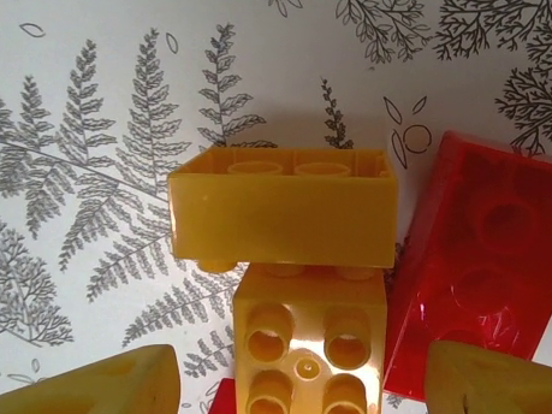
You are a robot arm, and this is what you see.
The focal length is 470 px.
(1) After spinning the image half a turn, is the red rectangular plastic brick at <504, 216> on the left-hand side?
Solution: yes
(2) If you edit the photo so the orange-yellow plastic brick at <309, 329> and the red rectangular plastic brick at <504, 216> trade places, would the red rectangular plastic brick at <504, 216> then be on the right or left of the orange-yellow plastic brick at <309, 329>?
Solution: left
